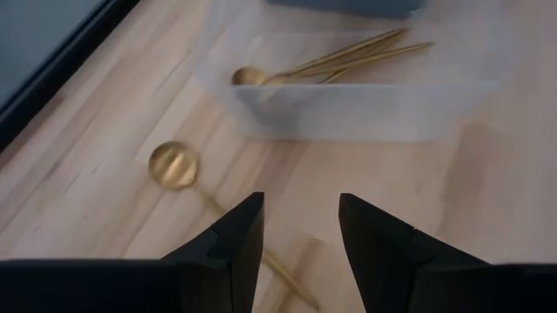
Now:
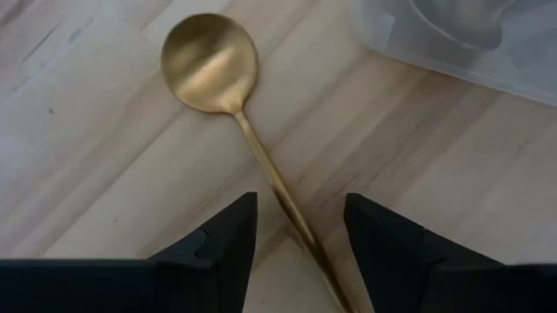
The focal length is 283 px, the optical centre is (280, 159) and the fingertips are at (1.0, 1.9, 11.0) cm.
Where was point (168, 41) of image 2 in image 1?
[150, 160]
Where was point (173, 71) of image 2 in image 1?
[156, 173]
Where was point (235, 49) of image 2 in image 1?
[183, 154]
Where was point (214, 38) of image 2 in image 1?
[173, 152]
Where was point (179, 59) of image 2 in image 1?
[158, 166]
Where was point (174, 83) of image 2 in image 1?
[159, 178]
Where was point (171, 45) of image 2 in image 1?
[152, 161]
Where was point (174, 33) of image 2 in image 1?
[154, 154]
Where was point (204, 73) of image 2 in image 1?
[172, 169]
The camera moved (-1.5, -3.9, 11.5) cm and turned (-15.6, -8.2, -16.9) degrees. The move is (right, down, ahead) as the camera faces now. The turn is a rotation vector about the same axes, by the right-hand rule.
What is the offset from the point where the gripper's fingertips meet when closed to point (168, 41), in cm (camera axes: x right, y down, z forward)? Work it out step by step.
In image 1: (150, 160)
Lens distortion: small
Without the rotation = (150, 160) rotated by (15.6, 8.2, 16.9) degrees = (207, 51)
Disparity in x = 207 − 168 = 39 px
Pixels from centre = 207 − 280 = -73 px
Depth = (focal length × move right − pixels from centre × move ahead) ÷ disparity = (283 × (-1.5) − (-73) × 11.5) ÷ 39 = (-424.5 − (-839.5)) ÷ 39 = 415 ÷ 39 = 10.6 cm
Right of the camera = (x − centre x) × depth ÷ focal length = (168 − 280) × 10.6 ÷ 283 = -4.2 cm
Down from the camera = (y − centre y) × depth ÷ focal length = (41 − 159) × 10.6 ÷ 283 = -4.4 cm
From the fingertips = (right, down, depth) − fingertips = (-4.2, -4.4, 10.6) − (1.0, 1.9, 11.0) = (-5.2, -6.3, -0.4) cm
Would closing now pinch that exact spot? no
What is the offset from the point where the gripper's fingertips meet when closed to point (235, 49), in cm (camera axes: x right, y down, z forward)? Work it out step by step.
In image 1: (183, 154)
Lens distortion: small
Without the rotation = (183, 154) rotated by (15.6, 8.2, 16.9) degrees = (239, 54)
Disparity in y = 54 − 49 = 5 px, too small to triangulate
Depth by eye ≈ 11.3 cm
Right of the camera = (x − centre x) × depth ÷ focal length = (235 − 280) × 11.3 ÷ 283 = -1.8 cm
Down from the camera = (y − centre y) × depth ÷ focal length = (49 − 159) × 11.3 ÷ 283 = -4.4 cm
From the fingertips = (right, down, depth) − fingertips = (-1.8, -4.4, 11.3) − (1.0, 1.9, 11.0) = (-2.8, -6.3, 0.3) cm
Would closing now pinch that exact spot? no
